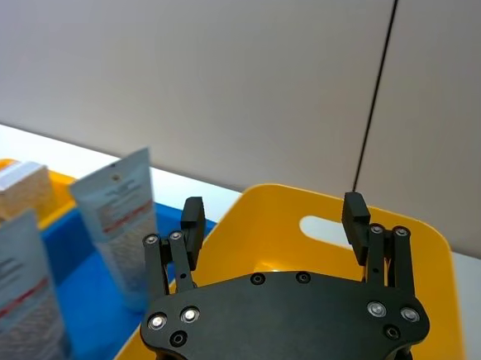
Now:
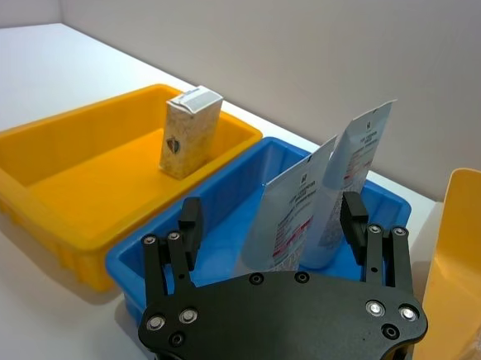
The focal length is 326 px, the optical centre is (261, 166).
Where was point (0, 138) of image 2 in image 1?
out of view
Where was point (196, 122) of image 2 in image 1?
[12, 196]
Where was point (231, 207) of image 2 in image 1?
[70, 267]
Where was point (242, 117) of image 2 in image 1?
hidden
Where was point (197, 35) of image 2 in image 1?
[59, 98]
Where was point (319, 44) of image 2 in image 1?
[152, 89]
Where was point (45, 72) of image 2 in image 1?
out of view
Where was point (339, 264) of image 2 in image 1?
hidden
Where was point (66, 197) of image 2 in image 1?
out of view
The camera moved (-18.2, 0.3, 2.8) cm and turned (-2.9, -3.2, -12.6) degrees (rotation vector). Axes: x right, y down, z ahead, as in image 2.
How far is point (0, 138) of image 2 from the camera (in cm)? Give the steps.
Match in image 1: out of view, so can't triangulate
Estimated depth: about 28.9 cm
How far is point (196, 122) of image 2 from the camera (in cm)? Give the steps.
Match in image 1: (12, 196)
Lens distortion: small
With the camera's turn undone = (12, 196) rotated by (2.9, 3.2, 12.6) degrees = (41, 128)
Disparity in x = 41 - 196 = -155 px
Pixels from centre = 41 - 261 = -220 px
Depth = (focal length * move right - pixels from centre * move ahead) / disparity = (326 * (-18.2) - (-220) * 2.8) / (-155) = (-5933.2 - (-616)) / (-155) = -5317.2 / (-155) = 34.3 cm
